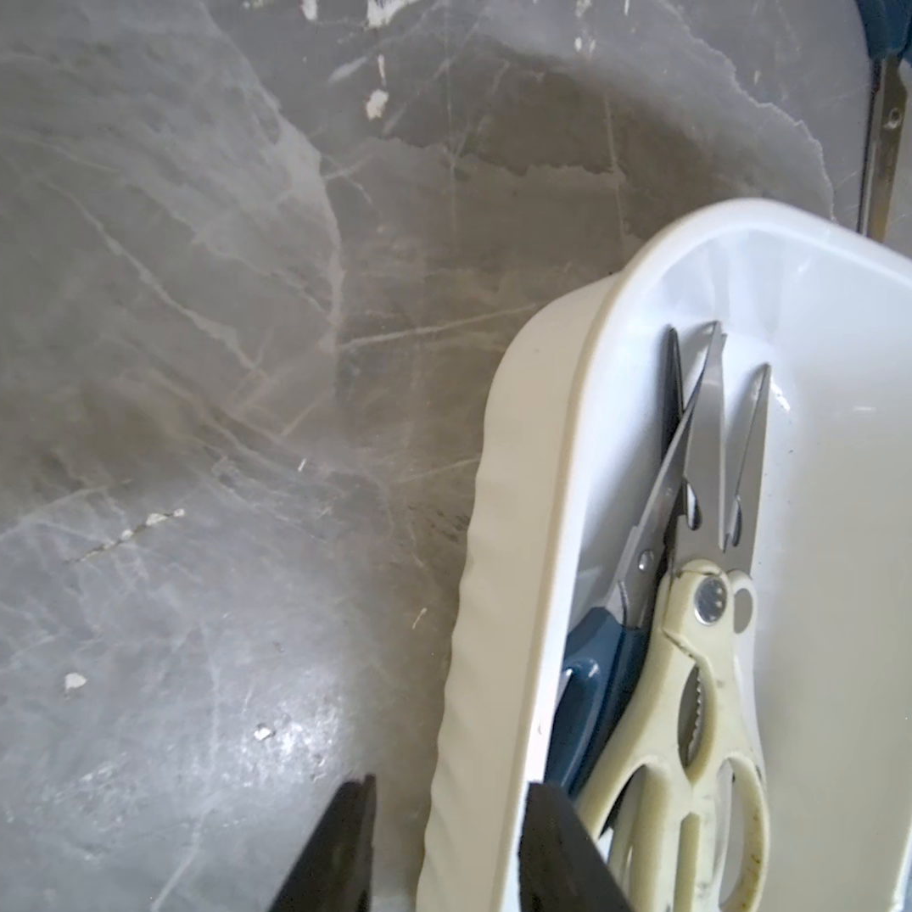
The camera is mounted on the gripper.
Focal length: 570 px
Operator: how far is the hand from the navy-handled scissors at <892, 47> at the finger tips
A. 0.29 m B. 0.14 m
Robot: A
